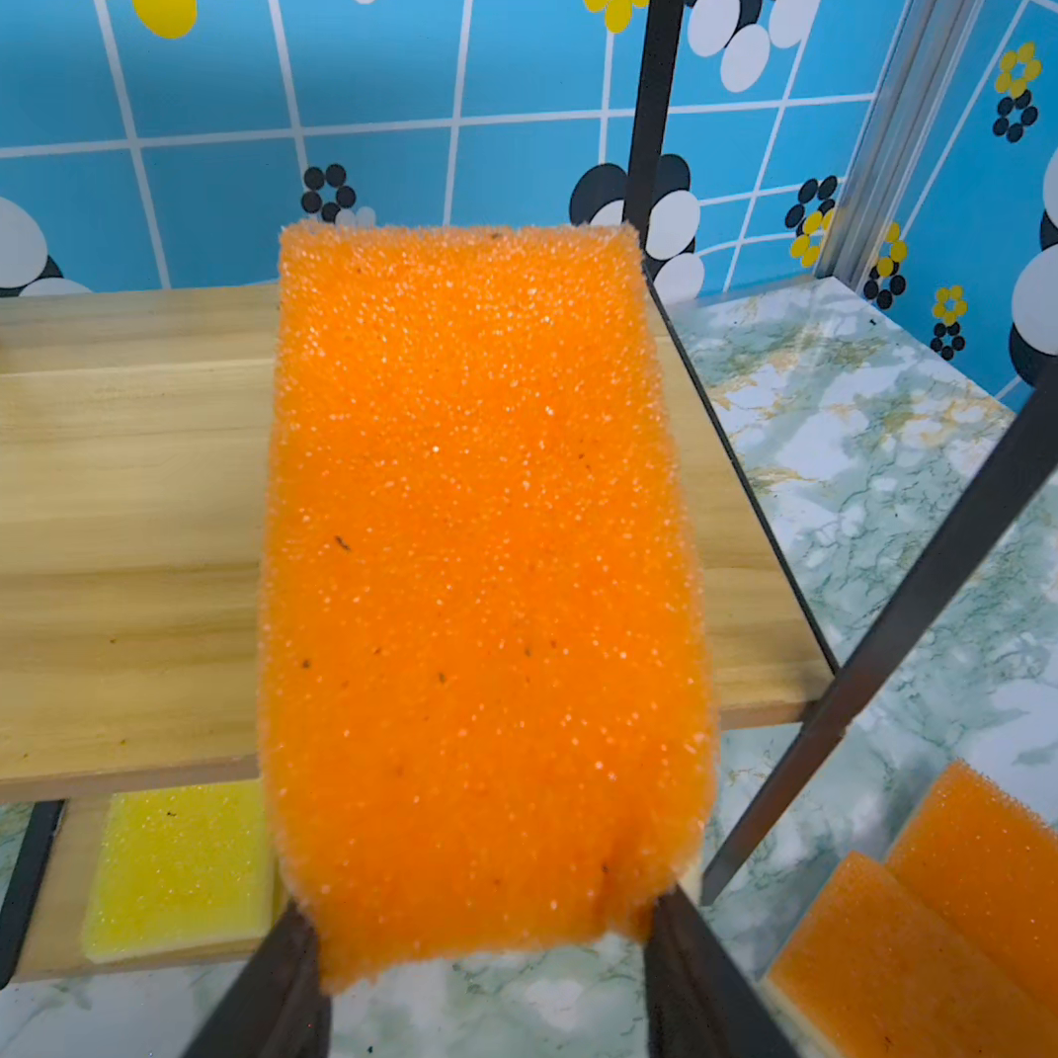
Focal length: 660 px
Question: Moving from the placed yellow sponge @ [184, 865] to the orange rectangular foam sponge @ [487, 697], does the horizontal pixel coordinate increase?
Answer: yes

Question: To touch the placed yellow sponge @ [184, 865], would the camera have to travel farther than the orange rectangular foam sponge @ [487, 697] is from it?
Answer: yes

Question: Cutting away the image from the bottom up, is the orange rectangular foam sponge @ [487, 697] gone before the placed yellow sponge @ [184, 865]?
Answer: no

Question: Starting at the placed yellow sponge @ [184, 865] in the picture, which direction, left or right, leads horizontally to the orange rectangular foam sponge @ [487, 697]?
Answer: right

Question: If an editor dragged the two together until they overlapped, respecting occlusion by depth, which of the orange rectangular foam sponge @ [487, 697] or the placed yellow sponge @ [184, 865] would stay fully visible?
Answer: the orange rectangular foam sponge

